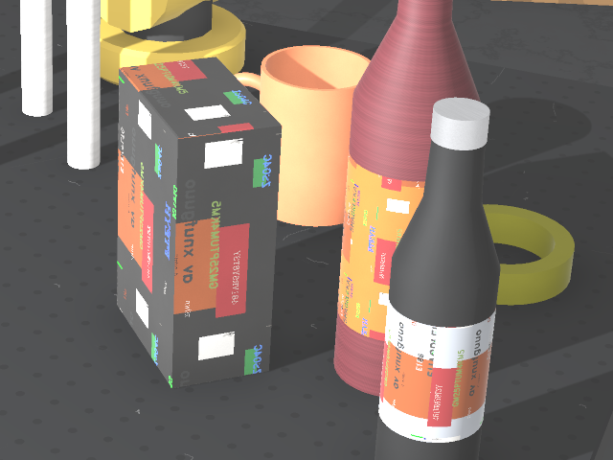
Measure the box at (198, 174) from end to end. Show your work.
True size ≈ 20.3 cm
Opposite edges: (197, 384), (200, 59)
Size in the image = √((200 - 197)² + (384 - 59)²) = 325 px
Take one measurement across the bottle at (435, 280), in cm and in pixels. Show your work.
True size ≈ 6.0 cm
Opposite edges: (390, 276), (498, 286)
Size in the image = √((498 - 390)² + (286 - 276)²) = 108 px
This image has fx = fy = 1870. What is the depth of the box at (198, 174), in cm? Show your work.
Depth = focal length × true size / size in the image = 1870 × 20.3 / 325 = 116.8 cm
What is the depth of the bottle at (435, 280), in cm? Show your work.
Depth = focal length × true size / size in the image = 1870 × 6.0 / 108 = 103.9 cm
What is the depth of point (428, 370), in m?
1.027
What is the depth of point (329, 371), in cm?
118.4
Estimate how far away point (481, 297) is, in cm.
101.2
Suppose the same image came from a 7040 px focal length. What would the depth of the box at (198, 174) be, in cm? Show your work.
Depth = focal length × true size / size in the image = 7040 × 20.3 / 325 = 439.7 cm
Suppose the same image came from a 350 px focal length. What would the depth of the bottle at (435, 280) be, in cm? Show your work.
Depth = focal length × true size / size in the image = 350 × 6.0 / 108 = 19.4 cm
